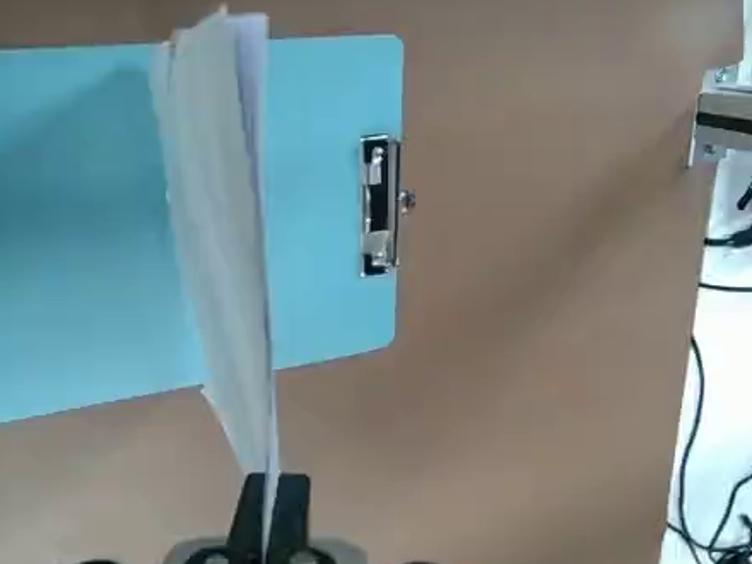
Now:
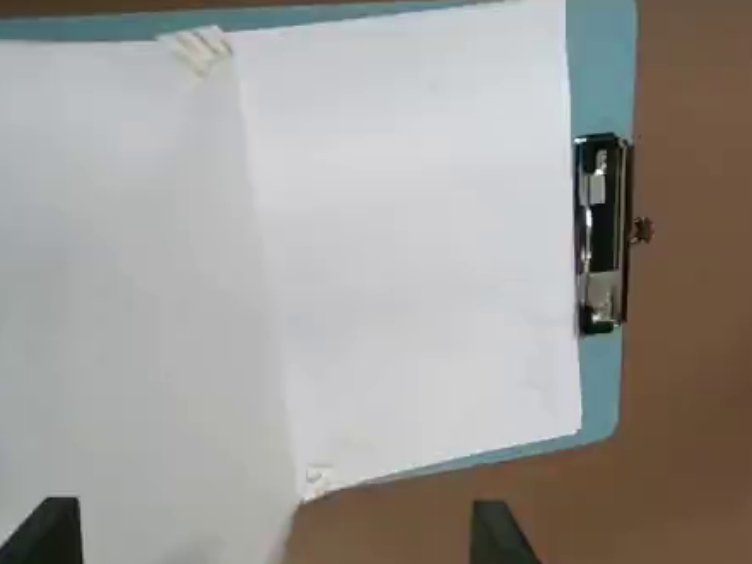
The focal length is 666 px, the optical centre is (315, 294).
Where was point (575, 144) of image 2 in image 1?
[358, 141]
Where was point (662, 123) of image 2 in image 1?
[422, 126]
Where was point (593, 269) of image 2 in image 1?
[373, 229]
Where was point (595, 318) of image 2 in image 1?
[374, 263]
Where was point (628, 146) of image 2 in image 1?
[396, 143]
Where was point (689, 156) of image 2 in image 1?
[442, 149]
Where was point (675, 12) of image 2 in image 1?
[431, 48]
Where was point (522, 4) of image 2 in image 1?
[317, 42]
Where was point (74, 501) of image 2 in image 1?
on the gripper
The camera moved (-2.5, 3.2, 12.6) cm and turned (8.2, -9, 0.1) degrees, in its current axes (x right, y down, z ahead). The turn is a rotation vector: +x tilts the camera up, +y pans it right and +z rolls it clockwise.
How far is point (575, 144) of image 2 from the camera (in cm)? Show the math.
Same point in image 1: (358, 141)
Lens distortion: small
Without the rotation = (358, 141) rotated by (-8.2, 9, -0.1) degrees = (463, 237)
Shift in x = 463 - 575 = -112 px
Pixels from centre = 463 - 315 = 148 px
Depth = (focal length * move right - pixels from centre * move ahead) / shift = (666 * (-2.5) - 148 * 12.6) / (-112) = (-1665 - 1864.8) / (-112) = -3529.8 / (-112) = 31.5 cm
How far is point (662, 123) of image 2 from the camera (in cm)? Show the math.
Same point in image 1: (422, 126)
Lens distortion: small
Without the rotation = (422, 126) rotated by (-8.2, 9, -0.1) degrees = (529, 220)
Shift in x = 529 - 662 = -133 px
Pixels from centre = 529 - 315 = 214 px
Depth = (focal length * move right - pixels from centre * move ahead) / shift = (666 * (-2.5) - 214 * 12.6) / (-133) = (-1665 - 2696.4) / (-133) = -4361.4 / (-133) = 32.8 cm
